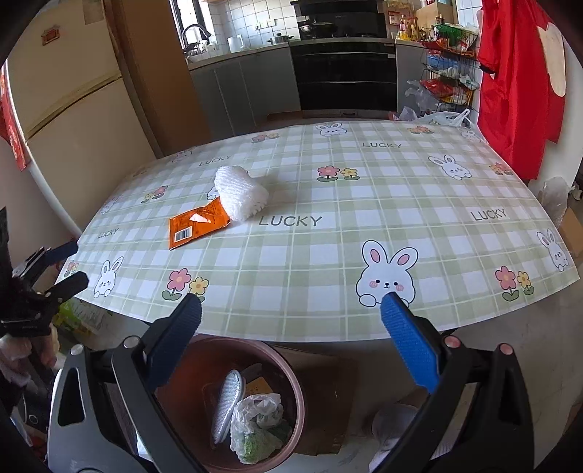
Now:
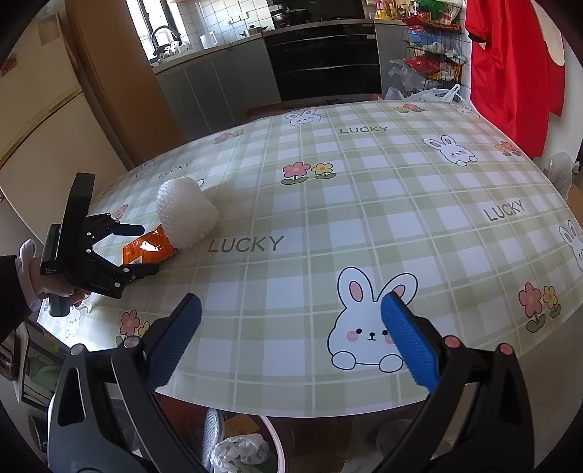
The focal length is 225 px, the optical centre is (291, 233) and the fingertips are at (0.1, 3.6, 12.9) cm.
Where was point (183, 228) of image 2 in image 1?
[240, 205]
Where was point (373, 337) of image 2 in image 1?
[388, 286]
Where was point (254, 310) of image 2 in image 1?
[300, 265]
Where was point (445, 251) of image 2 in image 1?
[438, 236]
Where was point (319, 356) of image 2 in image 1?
[350, 297]
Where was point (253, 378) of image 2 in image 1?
[299, 313]
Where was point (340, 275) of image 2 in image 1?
[363, 244]
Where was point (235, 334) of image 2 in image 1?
[285, 282]
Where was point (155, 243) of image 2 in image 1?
[207, 216]
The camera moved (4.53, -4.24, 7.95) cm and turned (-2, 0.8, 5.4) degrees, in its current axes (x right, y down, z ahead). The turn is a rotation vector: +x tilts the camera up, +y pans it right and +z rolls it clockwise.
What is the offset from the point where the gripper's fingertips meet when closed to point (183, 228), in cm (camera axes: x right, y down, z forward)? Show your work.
In image 1: (240, 205)
Lens distortion: too large to triangulate
Depth by eye ≈ 24.8 cm
Right of the camera ≈ -13.0 cm
Down from the camera ≈ -0.6 cm
Offset = (right, down, depth) - fingertips = (-13.0, -0.6, 24.8) - (0.1, 3.6, 12.9) = (-13.1, -4.2, 11.9) cm
Is that point where the fingertips would close? no
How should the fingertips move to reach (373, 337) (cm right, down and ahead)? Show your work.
In image 1: (388, 286)
Lens distortion: too large to triangulate
Depth by eye ≈ 15.9 cm
Right of the camera ≈ 6.6 cm
Down from the camera ≈ 8.4 cm
Offset = (right, down, depth) - fingertips = (6.6, 8.4, 15.9) - (0.1, 3.6, 12.9) = (6.5, 4.8, 3.0) cm
Is that point where the fingertips would close? no
